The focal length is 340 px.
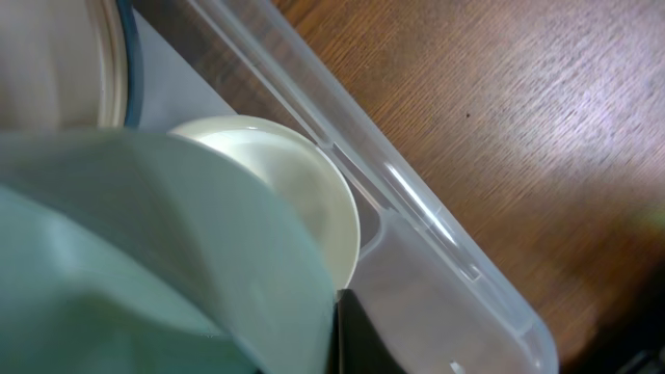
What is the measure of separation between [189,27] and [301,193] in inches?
4.50

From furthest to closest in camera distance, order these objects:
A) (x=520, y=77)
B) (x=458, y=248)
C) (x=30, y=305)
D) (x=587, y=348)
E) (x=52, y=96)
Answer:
(x=587, y=348) → (x=458, y=248) → (x=520, y=77) → (x=52, y=96) → (x=30, y=305)

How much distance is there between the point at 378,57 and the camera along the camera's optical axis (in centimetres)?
20.2

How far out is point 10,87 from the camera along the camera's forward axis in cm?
17.5

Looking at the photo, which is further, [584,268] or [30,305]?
[584,268]

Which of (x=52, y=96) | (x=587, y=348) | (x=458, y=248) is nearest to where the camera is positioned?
(x=52, y=96)

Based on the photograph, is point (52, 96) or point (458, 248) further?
point (458, 248)

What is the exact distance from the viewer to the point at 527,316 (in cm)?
25.3

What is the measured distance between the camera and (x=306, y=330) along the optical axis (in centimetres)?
7.2

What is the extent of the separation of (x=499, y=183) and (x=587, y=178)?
0.06 m

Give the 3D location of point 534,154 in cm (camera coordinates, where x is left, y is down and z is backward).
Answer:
(-13.3, -2.3, -22.4)

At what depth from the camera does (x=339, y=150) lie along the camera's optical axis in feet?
0.70

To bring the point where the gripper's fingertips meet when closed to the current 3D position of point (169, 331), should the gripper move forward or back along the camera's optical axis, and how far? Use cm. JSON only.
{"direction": "forward", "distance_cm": 2.4}

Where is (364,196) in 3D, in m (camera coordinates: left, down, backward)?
(-0.019, 0.006, -0.222)

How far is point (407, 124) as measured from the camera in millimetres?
213

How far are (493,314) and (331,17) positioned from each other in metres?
0.23

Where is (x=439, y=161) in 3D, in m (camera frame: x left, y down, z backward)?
(-0.068, -0.017, -0.220)

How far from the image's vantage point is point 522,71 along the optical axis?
0.21 metres

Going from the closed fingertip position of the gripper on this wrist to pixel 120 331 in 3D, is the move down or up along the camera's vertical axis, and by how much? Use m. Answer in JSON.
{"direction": "down", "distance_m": 0.018}

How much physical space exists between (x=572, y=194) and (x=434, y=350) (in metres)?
0.15

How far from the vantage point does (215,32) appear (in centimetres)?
19.2

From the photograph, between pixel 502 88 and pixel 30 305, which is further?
pixel 502 88

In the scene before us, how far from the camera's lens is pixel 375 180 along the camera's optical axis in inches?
8.64

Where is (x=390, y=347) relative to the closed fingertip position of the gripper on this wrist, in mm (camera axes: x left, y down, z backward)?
(-42, 85, -155)

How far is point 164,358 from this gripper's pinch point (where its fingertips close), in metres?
0.07

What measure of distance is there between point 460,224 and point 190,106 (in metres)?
0.19

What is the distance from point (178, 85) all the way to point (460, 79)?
0.17m
